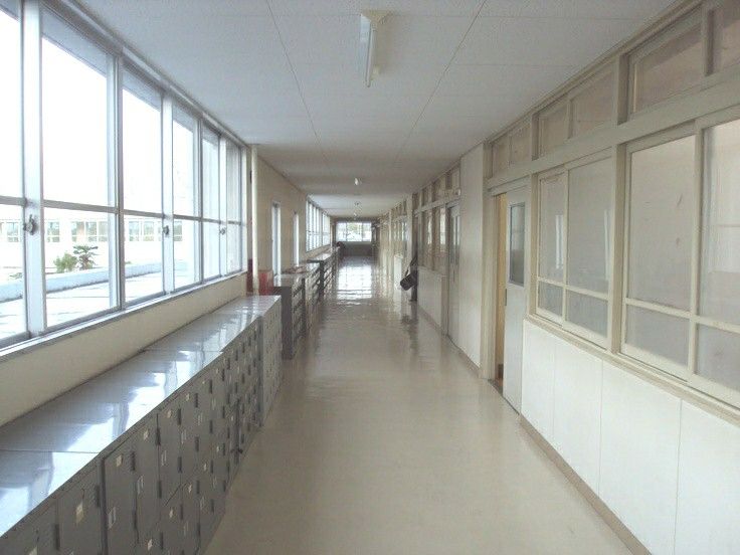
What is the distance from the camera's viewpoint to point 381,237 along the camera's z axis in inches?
1121

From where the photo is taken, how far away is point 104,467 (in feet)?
6.16

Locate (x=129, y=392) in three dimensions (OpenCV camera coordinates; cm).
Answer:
(-106, 51, 259)

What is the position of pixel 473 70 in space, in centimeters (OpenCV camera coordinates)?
(66, -133, 378)

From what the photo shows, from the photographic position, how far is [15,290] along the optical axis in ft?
7.98

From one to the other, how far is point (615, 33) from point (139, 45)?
2.61m

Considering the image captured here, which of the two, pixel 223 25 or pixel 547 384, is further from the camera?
pixel 547 384

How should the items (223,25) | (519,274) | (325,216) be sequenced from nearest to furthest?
(223,25)
(519,274)
(325,216)

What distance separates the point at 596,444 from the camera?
135 inches

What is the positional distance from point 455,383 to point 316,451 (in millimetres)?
2419

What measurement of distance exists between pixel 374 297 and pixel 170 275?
10.6m

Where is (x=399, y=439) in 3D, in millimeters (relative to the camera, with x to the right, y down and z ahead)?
(229, 1253, 4539)

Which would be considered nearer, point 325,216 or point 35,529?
point 35,529

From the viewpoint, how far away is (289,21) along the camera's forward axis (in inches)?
117

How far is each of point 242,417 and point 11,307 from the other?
1.95 metres

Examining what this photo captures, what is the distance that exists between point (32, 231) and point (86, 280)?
2.23 ft

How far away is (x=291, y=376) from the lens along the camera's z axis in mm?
6578

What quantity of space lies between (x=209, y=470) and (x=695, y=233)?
2599 mm

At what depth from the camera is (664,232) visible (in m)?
2.88

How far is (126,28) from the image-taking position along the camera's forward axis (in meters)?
3.06

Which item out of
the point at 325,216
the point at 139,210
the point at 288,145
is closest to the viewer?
the point at 139,210

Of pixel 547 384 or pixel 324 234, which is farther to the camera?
pixel 324 234

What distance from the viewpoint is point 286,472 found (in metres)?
3.91
